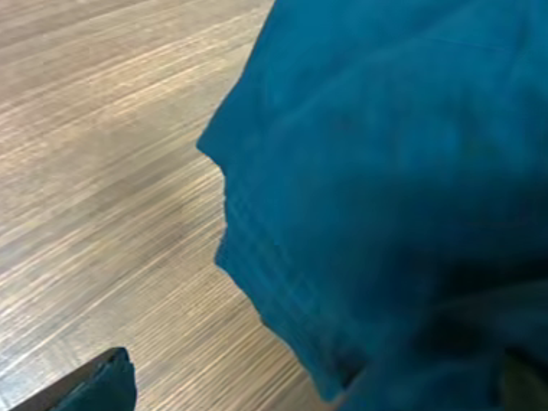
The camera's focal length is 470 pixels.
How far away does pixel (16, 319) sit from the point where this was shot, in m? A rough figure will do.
approximately 0.27 meters
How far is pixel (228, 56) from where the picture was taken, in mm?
approximately 367 millimeters
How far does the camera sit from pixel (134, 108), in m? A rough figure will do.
approximately 0.33 meters
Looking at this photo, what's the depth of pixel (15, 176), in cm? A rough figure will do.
approximately 30 centimeters
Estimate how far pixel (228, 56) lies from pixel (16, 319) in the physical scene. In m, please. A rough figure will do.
approximately 0.23 meters
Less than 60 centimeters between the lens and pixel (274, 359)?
yep
